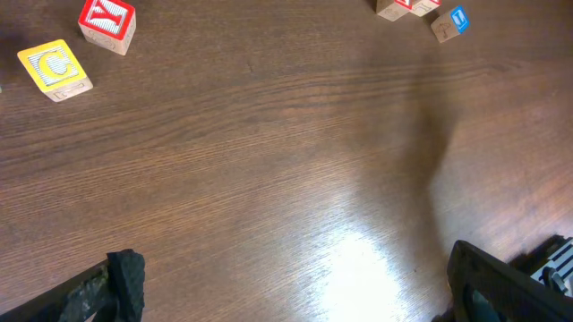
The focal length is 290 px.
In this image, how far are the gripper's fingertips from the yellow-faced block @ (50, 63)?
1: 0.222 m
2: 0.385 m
1
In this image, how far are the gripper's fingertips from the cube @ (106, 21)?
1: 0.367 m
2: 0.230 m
2
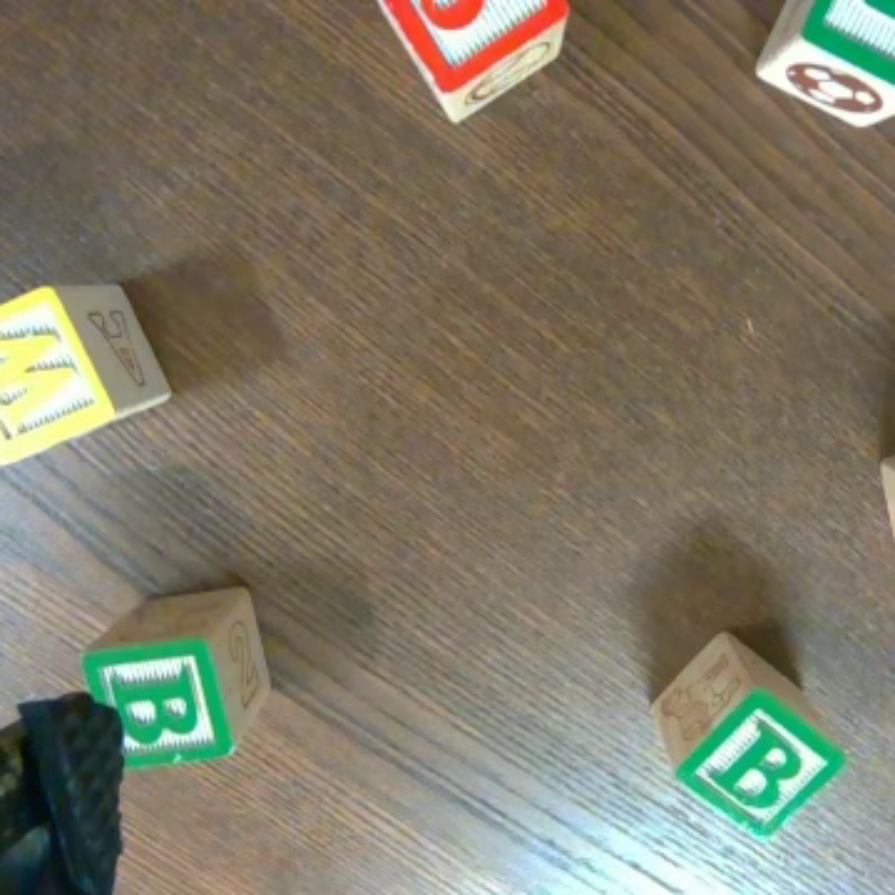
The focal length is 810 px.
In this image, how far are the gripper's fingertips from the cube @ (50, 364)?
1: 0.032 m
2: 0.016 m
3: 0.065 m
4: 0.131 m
4
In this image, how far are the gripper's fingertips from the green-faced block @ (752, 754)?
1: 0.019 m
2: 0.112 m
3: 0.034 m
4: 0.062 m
2
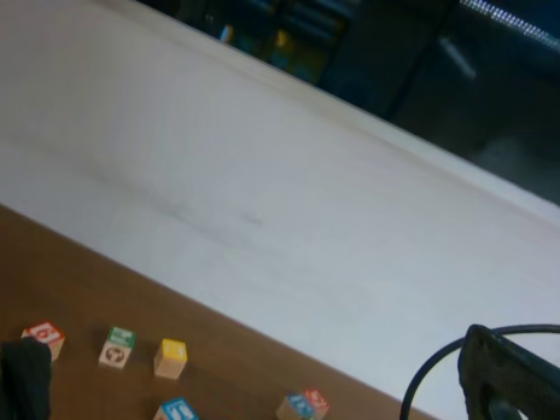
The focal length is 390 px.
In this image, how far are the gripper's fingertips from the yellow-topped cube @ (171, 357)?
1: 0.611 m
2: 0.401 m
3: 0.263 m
2
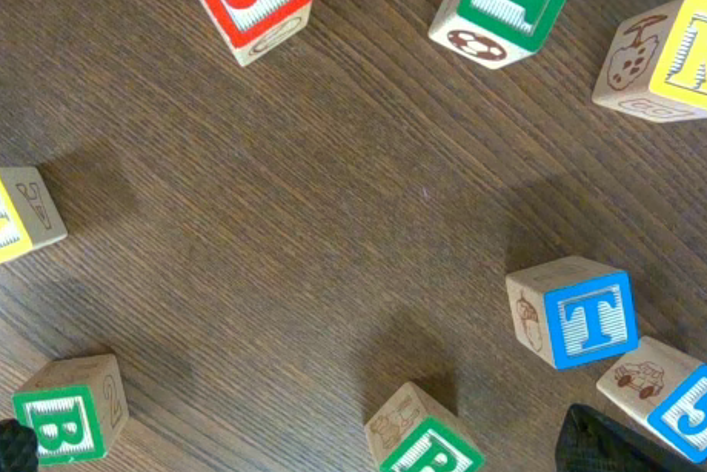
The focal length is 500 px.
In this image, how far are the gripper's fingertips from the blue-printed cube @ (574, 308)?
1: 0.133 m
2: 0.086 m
1
